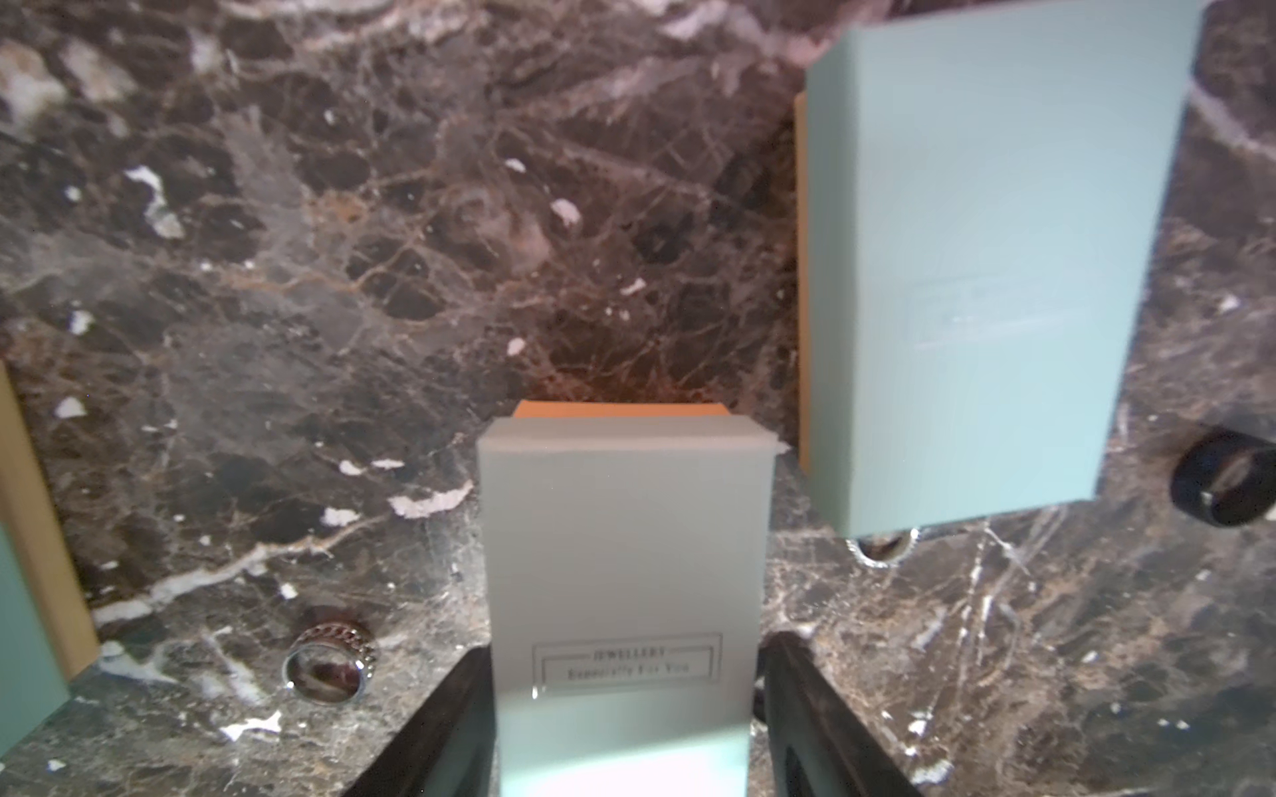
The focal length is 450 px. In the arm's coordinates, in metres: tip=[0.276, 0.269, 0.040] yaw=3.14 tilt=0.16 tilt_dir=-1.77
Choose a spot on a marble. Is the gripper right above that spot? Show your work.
Marble: at (356, 222)
Going straight down, the gripper lands at: (633, 664)
Offset right in the picture: about -0.056 m
Offset up in the picture: about 0.083 m
Picture right, in the arm's axes = (cos(yaw), sin(yaw)) = (cos(3.14), sin(3.14)) = (-1.000, 0.002)
Picture up, in the arm's axes = (-sin(yaw), cos(yaw)) = (-0.002, -1.000)
Move = offset right * picture right + offset up * picture up = -0.056 * (-1.000, 0.002) + 0.083 * (-0.002, -1.000) = (0.056, -0.083) m
Goal = tip + move = (0.276, 0.269) + (0.056, -0.083) = (0.332, 0.186) m
Distance to move = sqrt(0.056^2 + (-0.083)^2) = 0.100 m
Lined up (within 0.02 m)? 0.100 >= 0.02, so no
